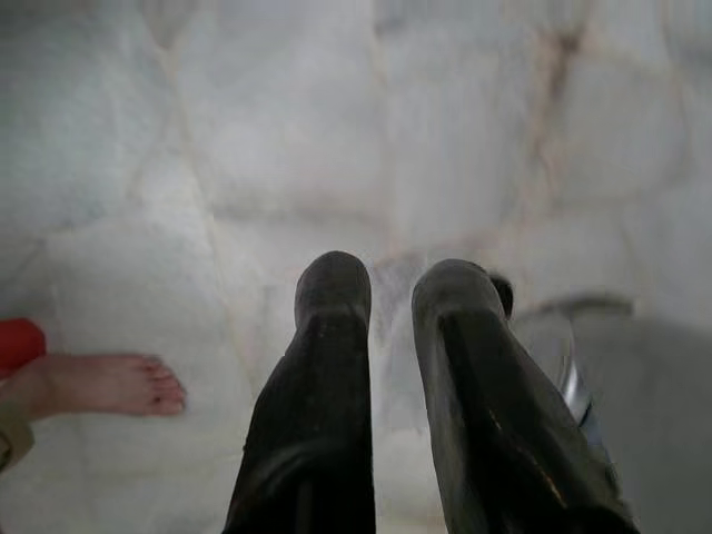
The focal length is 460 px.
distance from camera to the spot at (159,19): 0.62m
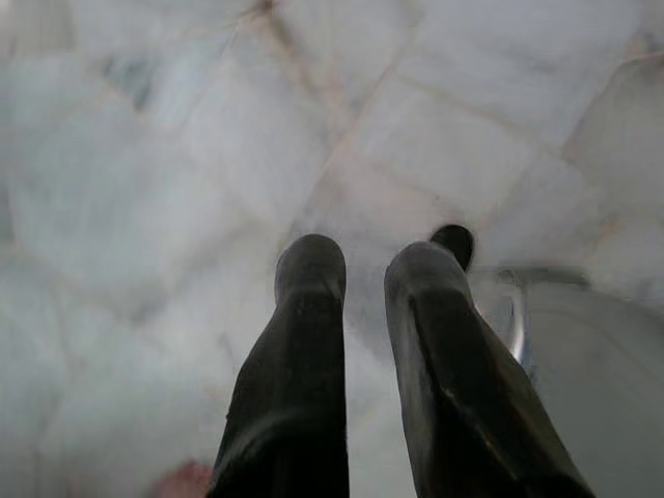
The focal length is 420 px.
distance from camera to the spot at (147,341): 0.69m
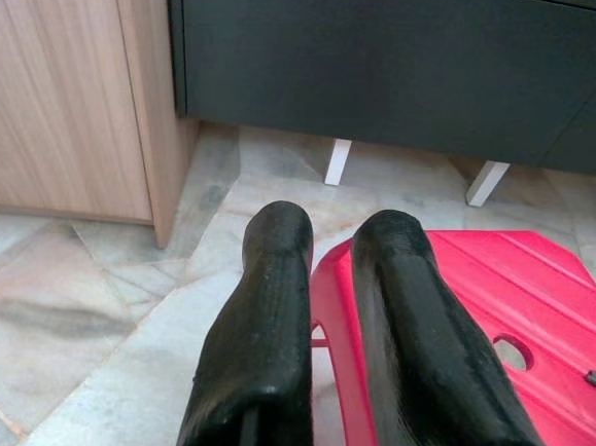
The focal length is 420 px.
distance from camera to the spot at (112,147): 0.67m
